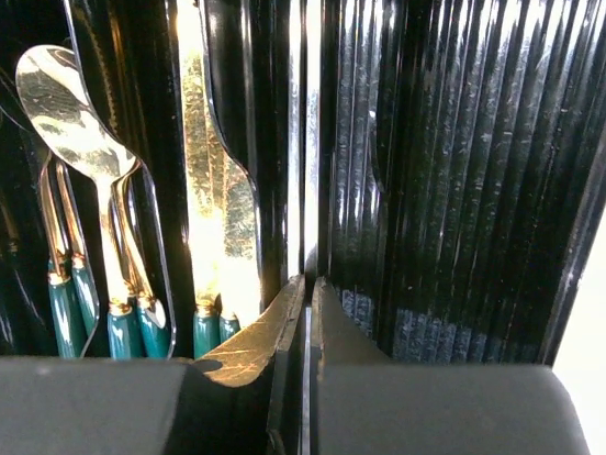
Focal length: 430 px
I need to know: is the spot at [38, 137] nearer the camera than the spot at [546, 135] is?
no
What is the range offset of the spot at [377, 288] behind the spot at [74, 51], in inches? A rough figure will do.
1
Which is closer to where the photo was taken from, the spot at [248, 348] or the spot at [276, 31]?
spot at [248, 348]
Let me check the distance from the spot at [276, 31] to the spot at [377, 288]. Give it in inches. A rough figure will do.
3
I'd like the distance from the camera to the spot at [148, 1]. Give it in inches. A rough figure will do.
5
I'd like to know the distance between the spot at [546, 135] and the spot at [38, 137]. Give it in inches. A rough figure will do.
7
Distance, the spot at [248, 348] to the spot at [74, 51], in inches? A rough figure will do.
4
